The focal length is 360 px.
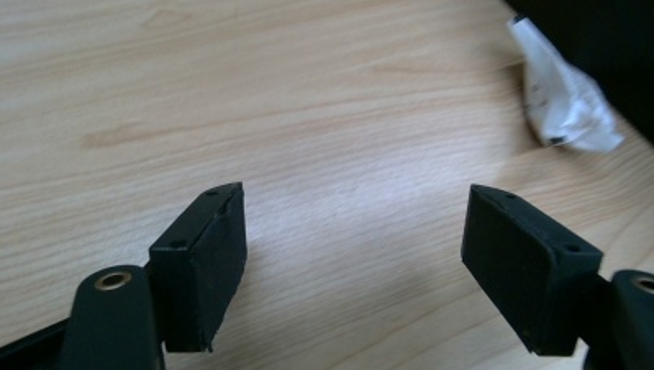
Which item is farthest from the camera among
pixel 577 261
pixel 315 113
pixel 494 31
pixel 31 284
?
pixel 494 31

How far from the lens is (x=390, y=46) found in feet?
0.535

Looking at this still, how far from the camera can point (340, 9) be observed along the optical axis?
17.2 cm

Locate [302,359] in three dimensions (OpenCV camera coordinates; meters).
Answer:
(-0.007, 0.050, 0.100)

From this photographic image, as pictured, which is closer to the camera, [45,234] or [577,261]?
[577,261]

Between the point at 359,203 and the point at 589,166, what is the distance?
0.095 meters

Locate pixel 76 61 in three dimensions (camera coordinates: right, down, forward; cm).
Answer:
(-10.2, -5.0, 14.1)

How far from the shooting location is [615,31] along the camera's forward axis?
0.149m

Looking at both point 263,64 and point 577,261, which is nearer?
point 577,261

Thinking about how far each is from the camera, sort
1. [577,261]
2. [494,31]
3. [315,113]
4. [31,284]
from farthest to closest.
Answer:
1. [494,31]
2. [315,113]
3. [31,284]
4. [577,261]

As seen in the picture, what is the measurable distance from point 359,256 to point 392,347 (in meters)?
0.029

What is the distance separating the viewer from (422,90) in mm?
152

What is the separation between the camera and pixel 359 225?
0.121 metres

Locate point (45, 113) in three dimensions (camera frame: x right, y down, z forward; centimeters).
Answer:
(-10.4, -2.6, 12.9)

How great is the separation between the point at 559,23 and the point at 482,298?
0.450 ft

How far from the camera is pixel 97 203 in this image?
115 mm

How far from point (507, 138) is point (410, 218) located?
0.188 ft

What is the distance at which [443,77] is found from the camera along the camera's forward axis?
0.157 meters

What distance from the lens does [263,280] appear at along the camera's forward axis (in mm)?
109

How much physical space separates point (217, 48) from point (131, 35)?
3.7cm

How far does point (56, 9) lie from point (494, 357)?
0.713 ft

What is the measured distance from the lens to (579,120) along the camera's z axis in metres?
0.130

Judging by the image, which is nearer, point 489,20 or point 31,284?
point 31,284
